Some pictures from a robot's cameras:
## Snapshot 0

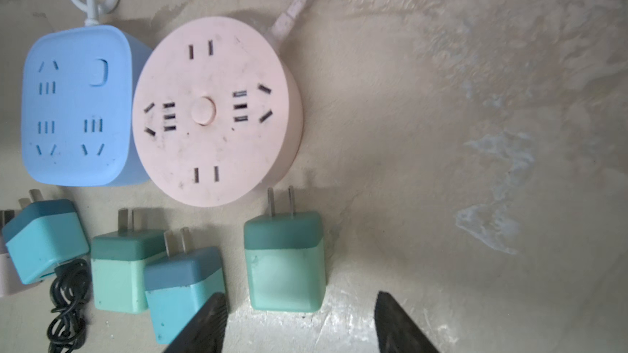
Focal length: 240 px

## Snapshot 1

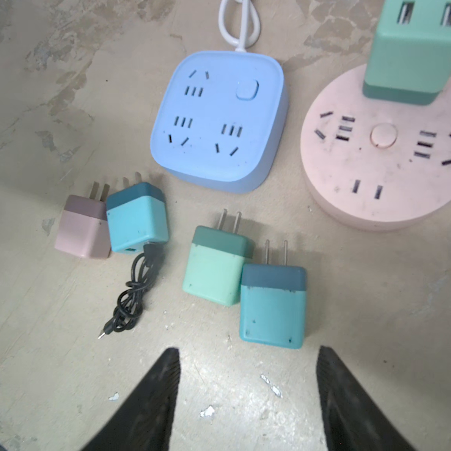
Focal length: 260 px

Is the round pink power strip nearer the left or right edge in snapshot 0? left
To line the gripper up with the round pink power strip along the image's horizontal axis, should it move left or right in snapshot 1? right
